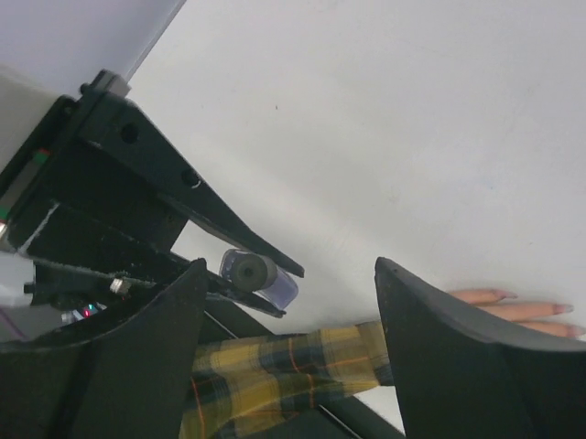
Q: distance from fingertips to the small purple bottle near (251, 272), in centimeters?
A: 2.4 centimeters
